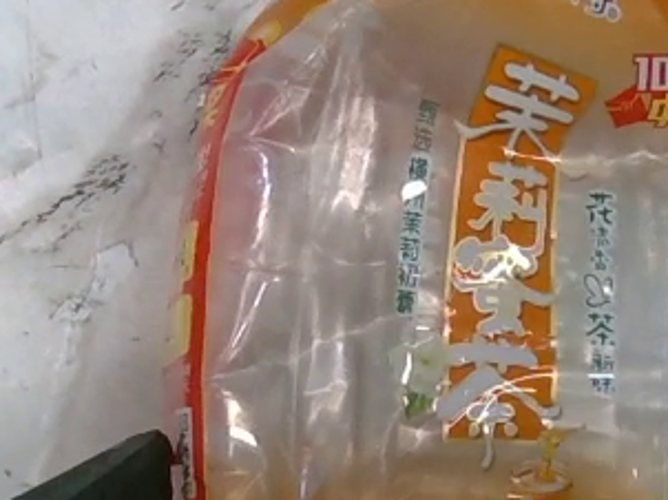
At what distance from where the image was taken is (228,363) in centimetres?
13.9

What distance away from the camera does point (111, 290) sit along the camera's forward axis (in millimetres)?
186

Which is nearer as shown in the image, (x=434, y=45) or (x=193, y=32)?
(x=434, y=45)

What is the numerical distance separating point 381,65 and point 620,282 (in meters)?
0.060

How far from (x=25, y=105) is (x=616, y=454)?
0.437 ft

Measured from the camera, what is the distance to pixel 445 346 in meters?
0.146

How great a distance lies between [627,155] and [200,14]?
0.094 meters

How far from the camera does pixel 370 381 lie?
143 millimetres

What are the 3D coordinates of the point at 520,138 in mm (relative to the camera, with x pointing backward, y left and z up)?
(-161, -35, 21)

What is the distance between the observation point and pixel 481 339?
0.148m

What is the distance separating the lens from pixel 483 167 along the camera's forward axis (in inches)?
6.24

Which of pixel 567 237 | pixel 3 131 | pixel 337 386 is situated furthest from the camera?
pixel 3 131

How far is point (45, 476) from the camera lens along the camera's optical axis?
180 millimetres

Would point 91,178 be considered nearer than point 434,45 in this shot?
No

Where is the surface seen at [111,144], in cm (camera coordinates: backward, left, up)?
(-18.8, 4.5, 2.1)

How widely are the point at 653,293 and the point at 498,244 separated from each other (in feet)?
0.105

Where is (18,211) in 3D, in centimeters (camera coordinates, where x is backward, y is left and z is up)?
(-18.3, 6.1, 0.7)

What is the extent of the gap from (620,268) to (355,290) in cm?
5.3

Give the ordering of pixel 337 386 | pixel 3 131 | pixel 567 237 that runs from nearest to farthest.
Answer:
pixel 337 386, pixel 567 237, pixel 3 131

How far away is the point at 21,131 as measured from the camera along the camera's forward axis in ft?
0.605

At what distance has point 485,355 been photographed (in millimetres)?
147

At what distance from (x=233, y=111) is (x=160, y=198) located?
1.83 inches

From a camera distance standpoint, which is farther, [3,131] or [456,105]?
[3,131]
